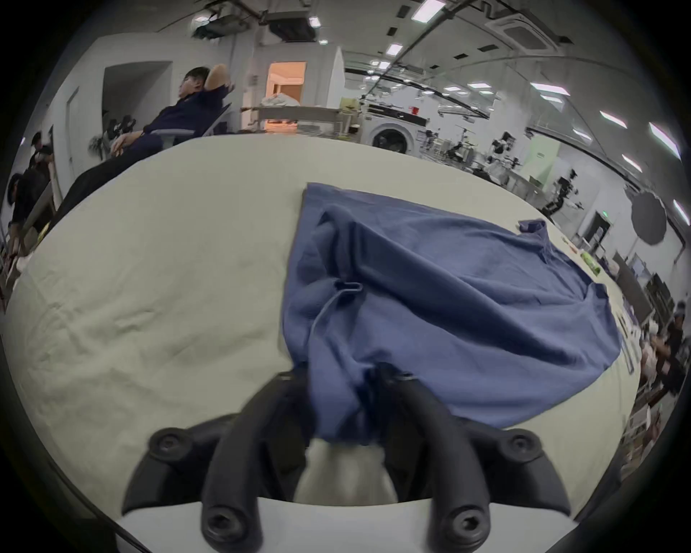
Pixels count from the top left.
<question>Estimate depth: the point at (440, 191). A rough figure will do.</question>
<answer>423 mm</answer>
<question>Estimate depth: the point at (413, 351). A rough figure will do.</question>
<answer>145 mm</answer>
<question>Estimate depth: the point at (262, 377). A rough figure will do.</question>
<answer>101 mm</answer>
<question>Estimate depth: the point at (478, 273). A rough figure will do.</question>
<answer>202 mm</answer>
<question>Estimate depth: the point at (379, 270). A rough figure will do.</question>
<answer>184 mm</answer>
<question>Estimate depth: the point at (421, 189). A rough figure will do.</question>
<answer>392 mm</answer>
